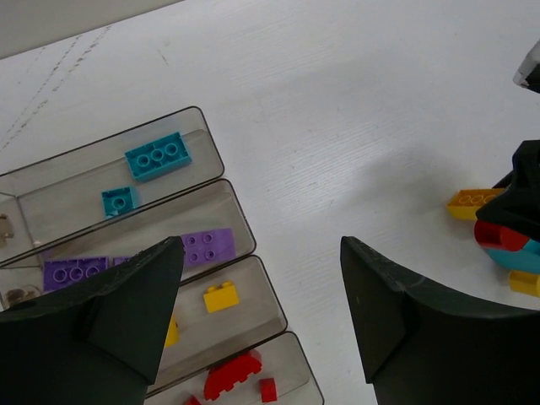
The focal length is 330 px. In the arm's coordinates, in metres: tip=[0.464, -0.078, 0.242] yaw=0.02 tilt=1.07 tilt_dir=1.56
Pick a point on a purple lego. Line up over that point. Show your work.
Purple lego: pixel (61, 273)
Going straight down, the gripper lands at: (255, 257)
Error right in the image ~ -0.196 m
Error up in the image ~ -0.017 m
Image right, in the arm's axes = (cos(yaw), sin(yaw)) = (cos(0.02), sin(0.02)) = (1.000, 0.020)
Image up, in the arm's axes = (-sin(yaw), cos(yaw)) = (-0.020, 1.000)
Move = error right * image right + error up * image up = -0.196 * (1.000, 0.020) + (-0.017) * (-0.020, 1.000) = (-0.196, -0.021) m
Goal = tip + move = (0.464, -0.078) + (-0.196, -0.021) = (0.268, -0.099) m
Length of the move = sqrt((-0.196)**2 + (-0.021)**2) = 0.197 m
Lined up before the move (within 0.02 m)? 0.197 >= 0.02, so no
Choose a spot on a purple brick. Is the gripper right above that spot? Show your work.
Purple brick: pixel (208, 246)
Going straight down, the gripper lands at: (255, 257)
Error right in the image ~ -0.046 m
Error up in the image ~ 0.009 m
Image right, in the arm's axes = (cos(yaw), sin(yaw)) = (cos(0.02), sin(0.02)) = (1.000, 0.020)
Image up, in the arm's axes = (-sin(yaw), cos(yaw)) = (-0.020, 1.000)
Move = error right * image right + error up * image up = -0.046 * (1.000, 0.020) + 0.009 * (-0.020, 1.000) = (-0.046, 0.008) m
Goal = tip + move = (0.464, -0.078) + (-0.046, 0.008) = (0.418, -0.070) m
Length of the move = sqrt((-0.046)**2 + 0.008**2) = 0.047 m
Lined up (within 0.02 m)? 0.047 >= 0.02, so no
